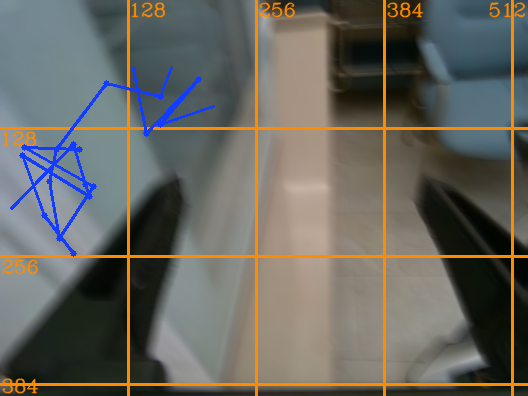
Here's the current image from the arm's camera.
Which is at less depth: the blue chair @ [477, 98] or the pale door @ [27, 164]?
the pale door
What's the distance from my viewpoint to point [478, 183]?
roughly 6 feet
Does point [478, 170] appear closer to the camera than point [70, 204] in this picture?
no
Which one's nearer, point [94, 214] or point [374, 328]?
point [94, 214]
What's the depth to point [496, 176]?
roughly 6 feet
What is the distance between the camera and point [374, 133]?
roughly 7 feet
